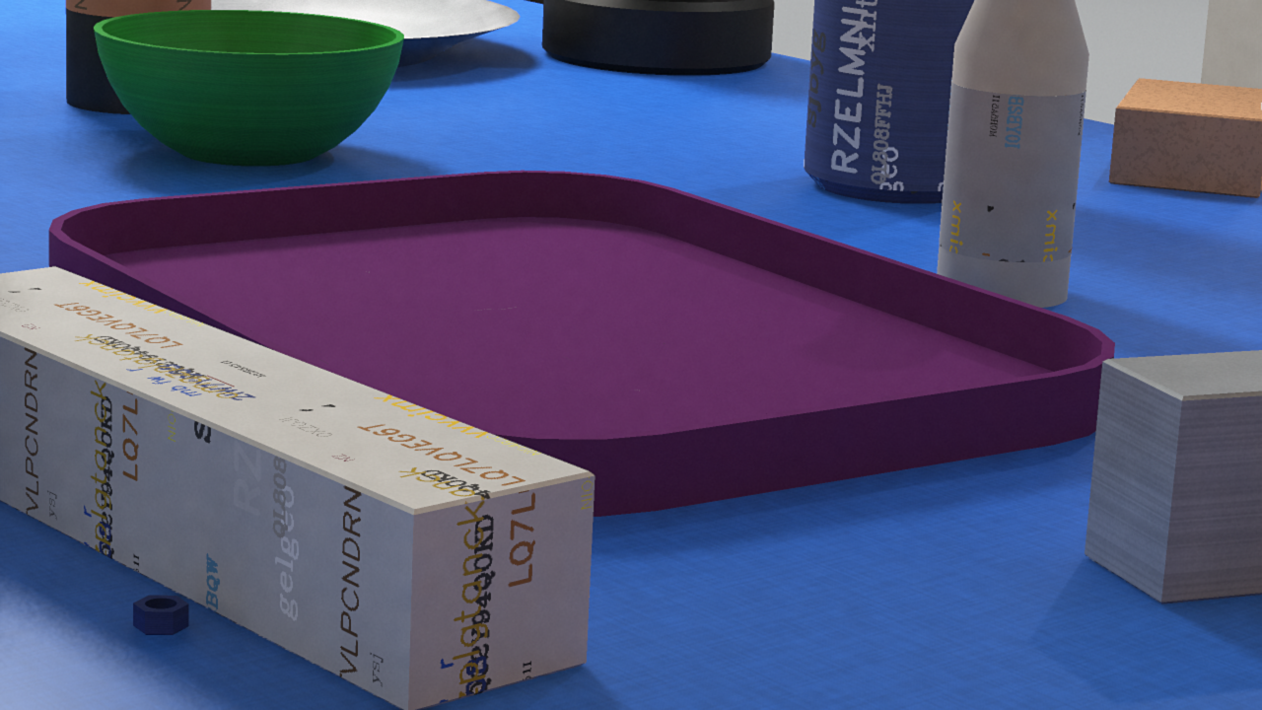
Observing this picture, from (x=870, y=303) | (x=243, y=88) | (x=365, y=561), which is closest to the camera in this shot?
(x=365, y=561)

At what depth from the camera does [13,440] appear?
609 mm

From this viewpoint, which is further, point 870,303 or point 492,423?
point 870,303

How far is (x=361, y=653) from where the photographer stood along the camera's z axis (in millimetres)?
517

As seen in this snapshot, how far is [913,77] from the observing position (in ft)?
3.253

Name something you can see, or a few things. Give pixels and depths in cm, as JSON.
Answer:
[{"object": "nut", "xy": [161, 614], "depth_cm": 54.1}, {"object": "tray", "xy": [611, 325], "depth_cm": 79.4}]

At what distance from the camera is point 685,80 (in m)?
1.274

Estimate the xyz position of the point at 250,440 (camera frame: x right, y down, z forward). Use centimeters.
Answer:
(-7.6, 1.7, 53.7)

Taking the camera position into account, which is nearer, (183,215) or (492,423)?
(492,423)

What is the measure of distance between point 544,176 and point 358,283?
0.125m

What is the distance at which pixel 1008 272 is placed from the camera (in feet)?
2.790

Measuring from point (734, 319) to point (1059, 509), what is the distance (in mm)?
180

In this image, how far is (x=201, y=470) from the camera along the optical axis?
55.1 centimetres

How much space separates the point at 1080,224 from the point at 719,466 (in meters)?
0.380

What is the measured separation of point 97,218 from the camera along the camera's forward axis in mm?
845

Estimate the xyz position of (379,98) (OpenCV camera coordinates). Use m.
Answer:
(-0.096, -0.098, 1.027)

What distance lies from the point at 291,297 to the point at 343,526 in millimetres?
302

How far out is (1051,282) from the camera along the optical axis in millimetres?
856
